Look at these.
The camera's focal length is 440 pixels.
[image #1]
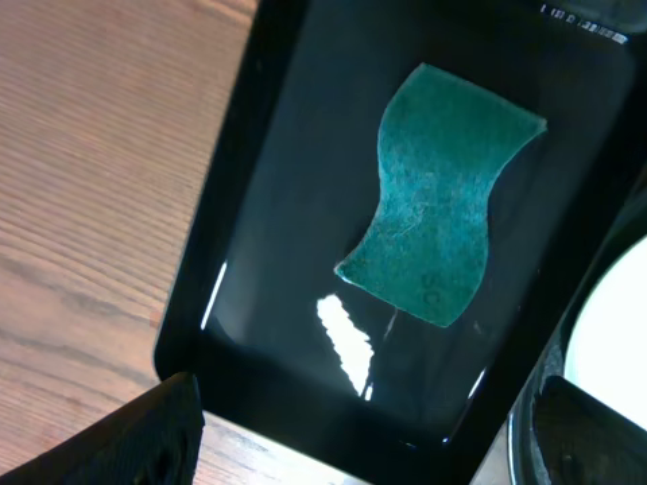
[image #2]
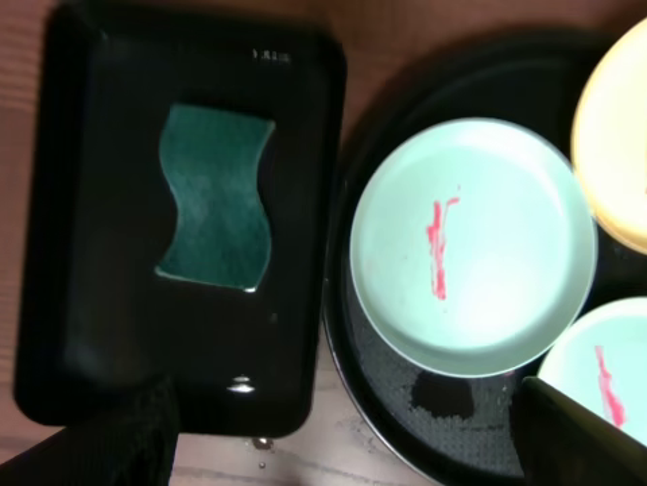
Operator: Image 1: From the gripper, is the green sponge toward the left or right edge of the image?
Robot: Right
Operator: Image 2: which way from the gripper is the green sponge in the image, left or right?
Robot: Left
